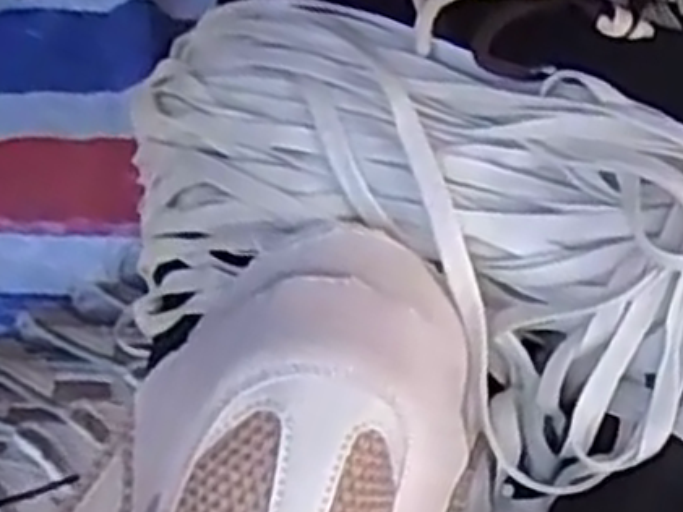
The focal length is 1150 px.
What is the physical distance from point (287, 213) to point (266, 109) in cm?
3.7

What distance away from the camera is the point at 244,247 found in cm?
37.8

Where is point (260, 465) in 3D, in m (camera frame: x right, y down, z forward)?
(-0.020, 0.055, 0.307)

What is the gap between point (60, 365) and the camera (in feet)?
2.425

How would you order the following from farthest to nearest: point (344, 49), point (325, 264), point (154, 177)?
point (154, 177) → point (344, 49) → point (325, 264)

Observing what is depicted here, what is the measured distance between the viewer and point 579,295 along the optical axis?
34.3cm

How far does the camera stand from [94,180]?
2.922 feet

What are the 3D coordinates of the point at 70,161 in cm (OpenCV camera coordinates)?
(-19.8, -7.0, 90.7)

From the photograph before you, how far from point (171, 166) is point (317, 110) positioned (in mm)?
74

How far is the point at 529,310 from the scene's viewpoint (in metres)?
0.350

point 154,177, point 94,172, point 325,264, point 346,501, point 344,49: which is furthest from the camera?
point 94,172

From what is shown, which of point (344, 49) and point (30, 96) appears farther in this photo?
point (30, 96)

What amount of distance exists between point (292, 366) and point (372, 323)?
0.084ft

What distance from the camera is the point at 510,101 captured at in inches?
13.94

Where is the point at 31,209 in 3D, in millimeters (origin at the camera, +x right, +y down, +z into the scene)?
(-225, -34, 903)

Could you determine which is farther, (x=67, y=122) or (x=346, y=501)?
(x=67, y=122)

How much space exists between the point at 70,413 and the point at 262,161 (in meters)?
0.361

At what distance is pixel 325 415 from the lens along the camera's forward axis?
306mm

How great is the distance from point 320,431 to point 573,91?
12.7 centimetres

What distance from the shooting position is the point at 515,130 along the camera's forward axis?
1.153 feet

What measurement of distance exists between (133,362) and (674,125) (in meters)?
0.450

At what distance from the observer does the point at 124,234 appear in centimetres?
86.3
